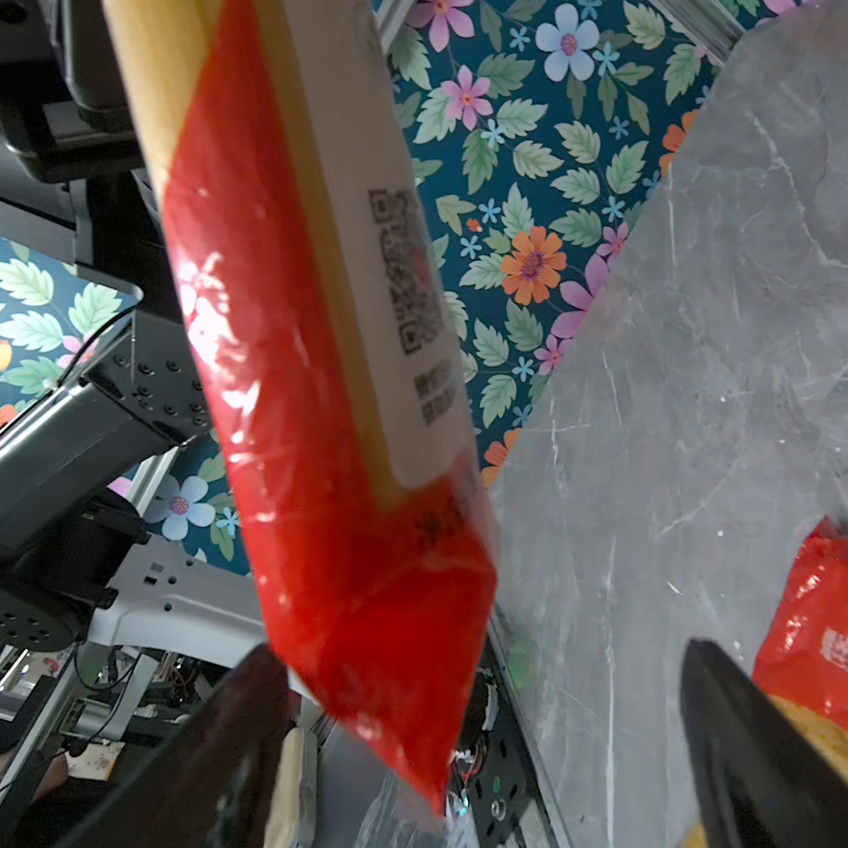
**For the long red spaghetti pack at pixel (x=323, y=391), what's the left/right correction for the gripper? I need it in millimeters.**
The TCP must translate sideways to align with the long red spaghetti pack at pixel (x=323, y=391), by 20 mm left.

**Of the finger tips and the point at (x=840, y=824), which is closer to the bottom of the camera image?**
The point at (x=840, y=824) is closer to the bottom edge than the finger tips.

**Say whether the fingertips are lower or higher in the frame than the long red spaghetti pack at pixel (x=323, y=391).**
In the frame, the fingertips appear lower than the long red spaghetti pack at pixel (x=323, y=391).

